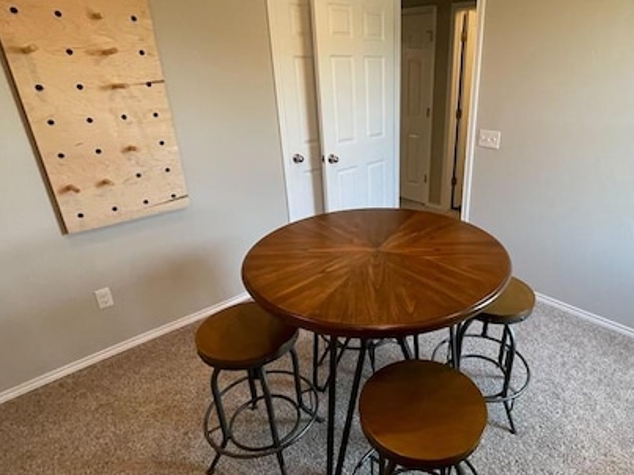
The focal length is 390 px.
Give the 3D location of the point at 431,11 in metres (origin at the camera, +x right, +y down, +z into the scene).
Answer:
(1.20, -2.30, 3.82)

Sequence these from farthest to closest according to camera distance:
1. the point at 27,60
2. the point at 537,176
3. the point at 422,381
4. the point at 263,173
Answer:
the point at 263,173 > the point at 537,176 > the point at 27,60 > the point at 422,381

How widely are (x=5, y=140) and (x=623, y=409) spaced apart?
3.14 meters

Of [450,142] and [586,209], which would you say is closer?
[586,209]

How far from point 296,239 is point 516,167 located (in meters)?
1.71

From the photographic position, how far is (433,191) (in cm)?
448

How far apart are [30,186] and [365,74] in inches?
84.0

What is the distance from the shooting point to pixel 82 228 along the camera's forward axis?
227 centimetres

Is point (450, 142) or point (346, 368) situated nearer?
point (346, 368)

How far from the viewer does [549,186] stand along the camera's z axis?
2.32m

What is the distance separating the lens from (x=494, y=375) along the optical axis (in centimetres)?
198

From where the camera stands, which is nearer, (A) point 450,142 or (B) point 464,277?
(B) point 464,277

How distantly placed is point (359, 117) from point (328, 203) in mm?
712

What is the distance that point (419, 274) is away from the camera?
4.35ft

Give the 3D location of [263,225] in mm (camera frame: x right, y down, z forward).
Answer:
(-340, -86, 2940)

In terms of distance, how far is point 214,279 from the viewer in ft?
9.33

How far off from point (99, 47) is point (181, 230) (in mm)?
1024

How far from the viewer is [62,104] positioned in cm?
210

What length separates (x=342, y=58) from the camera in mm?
2787

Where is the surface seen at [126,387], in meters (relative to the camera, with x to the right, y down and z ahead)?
(-0.95, 0.79, 2.27)

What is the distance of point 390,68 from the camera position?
3090 millimetres

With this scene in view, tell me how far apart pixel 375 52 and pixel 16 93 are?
214cm

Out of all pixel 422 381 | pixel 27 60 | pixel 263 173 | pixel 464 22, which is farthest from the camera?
pixel 464 22
